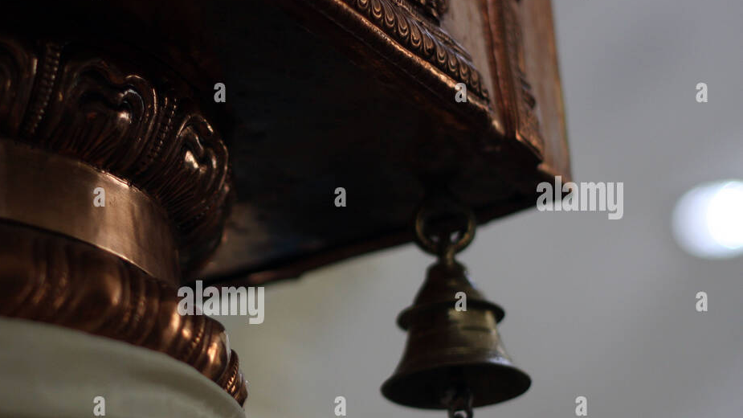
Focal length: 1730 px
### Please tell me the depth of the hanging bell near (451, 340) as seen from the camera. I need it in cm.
48.1 cm

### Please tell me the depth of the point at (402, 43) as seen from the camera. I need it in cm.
41.2 cm

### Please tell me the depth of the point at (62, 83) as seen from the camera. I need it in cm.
38.1 cm

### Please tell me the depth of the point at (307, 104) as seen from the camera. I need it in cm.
43.0 cm

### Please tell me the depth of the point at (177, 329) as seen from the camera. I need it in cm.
38.4 cm

